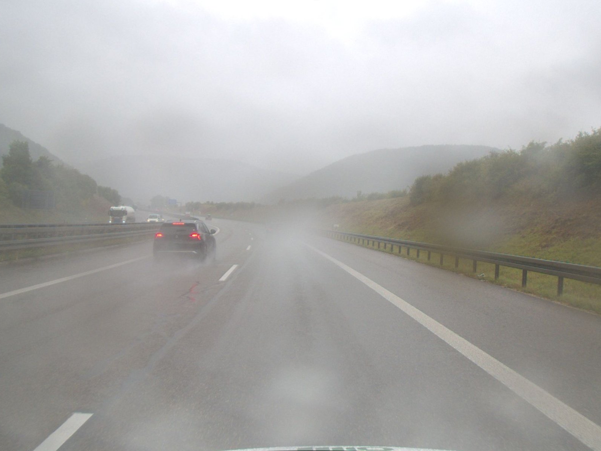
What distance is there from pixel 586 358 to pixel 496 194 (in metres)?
34.4

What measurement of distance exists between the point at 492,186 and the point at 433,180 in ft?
67.8

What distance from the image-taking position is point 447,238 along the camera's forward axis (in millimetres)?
36904

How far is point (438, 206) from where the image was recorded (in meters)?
51.9

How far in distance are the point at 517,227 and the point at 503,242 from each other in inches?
61.5

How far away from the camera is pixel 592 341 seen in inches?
315

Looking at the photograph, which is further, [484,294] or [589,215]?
[589,215]

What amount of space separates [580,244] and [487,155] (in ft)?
82.8

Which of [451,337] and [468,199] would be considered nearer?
[451,337]

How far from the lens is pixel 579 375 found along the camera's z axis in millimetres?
6179

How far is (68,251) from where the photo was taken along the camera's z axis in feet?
91.0

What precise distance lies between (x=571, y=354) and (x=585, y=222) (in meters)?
18.0

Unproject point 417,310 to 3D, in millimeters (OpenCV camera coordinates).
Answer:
(2113, 1461, 10959)

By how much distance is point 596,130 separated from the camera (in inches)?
1132

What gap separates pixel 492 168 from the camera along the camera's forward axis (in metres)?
39.4

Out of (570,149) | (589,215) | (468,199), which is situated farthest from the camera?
(468,199)

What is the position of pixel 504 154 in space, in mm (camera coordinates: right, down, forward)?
(13343, -4437, 39359)

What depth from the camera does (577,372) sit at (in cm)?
628

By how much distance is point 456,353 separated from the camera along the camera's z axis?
720 centimetres

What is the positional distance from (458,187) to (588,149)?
67.5 ft

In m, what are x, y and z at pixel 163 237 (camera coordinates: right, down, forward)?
(-4.48, 0.37, 19.99)

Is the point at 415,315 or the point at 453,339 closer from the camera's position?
the point at 453,339

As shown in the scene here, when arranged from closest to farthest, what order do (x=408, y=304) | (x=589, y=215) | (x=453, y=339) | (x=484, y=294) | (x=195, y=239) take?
(x=453, y=339), (x=408, y=304), (x=484, y=294), (x=195, y=239), (x=589, y=215)
